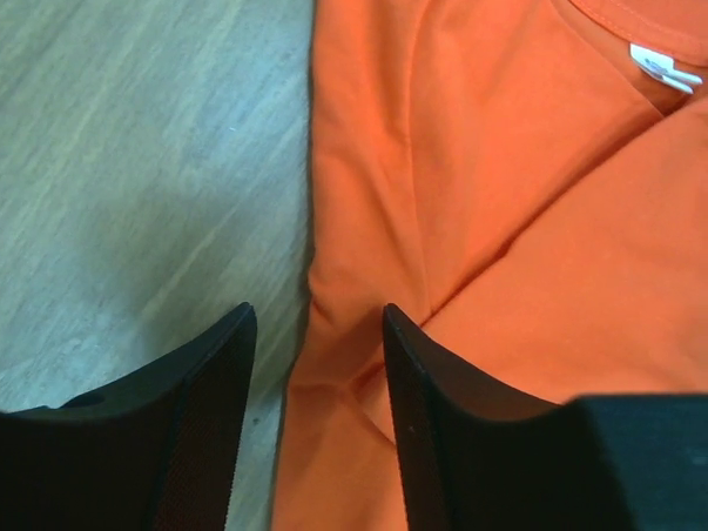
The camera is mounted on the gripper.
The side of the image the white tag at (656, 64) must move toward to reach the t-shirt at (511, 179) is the left.
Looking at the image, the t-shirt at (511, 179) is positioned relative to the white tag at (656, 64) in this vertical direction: down.
